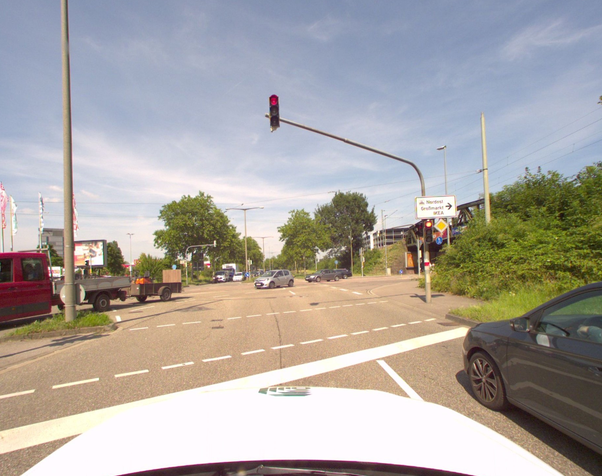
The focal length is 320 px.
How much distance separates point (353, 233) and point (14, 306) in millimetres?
58690

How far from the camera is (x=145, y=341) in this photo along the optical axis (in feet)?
21.1

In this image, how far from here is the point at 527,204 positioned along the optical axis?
23.2 m

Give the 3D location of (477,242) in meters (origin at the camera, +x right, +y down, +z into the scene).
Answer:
(8.90, 0.26, 16.83)

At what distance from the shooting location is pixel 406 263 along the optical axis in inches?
2321

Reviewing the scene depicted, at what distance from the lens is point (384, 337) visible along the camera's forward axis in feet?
22.0

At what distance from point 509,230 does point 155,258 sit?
4909 cm

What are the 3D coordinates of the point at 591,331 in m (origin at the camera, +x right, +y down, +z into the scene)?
(2.12, 0.69, 2.43)

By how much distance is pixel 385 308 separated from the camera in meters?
11.4

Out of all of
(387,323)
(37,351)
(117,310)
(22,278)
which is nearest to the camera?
(37,351)

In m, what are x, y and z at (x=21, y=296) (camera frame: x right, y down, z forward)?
(-8.44, 1.74, 8.94)

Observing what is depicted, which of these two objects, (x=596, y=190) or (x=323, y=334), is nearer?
(x=323, y=334)

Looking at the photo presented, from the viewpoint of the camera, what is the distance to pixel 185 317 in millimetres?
9816

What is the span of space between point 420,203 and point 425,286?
27.0 feet

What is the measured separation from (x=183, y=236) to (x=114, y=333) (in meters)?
40.1

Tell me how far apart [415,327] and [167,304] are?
11223 mm

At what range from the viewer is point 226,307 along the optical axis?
12630 mm

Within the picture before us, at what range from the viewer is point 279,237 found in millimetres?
60342

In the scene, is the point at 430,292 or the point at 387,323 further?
the point at 430,292

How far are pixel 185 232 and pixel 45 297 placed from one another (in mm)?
36446

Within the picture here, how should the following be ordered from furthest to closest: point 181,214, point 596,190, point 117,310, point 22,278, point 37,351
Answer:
point 181,214 > point 596,190 > point 117,310 > point 22,278 > point 37,351

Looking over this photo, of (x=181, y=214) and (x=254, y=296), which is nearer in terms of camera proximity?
(x=254, y=296)

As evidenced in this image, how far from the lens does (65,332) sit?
7.21m
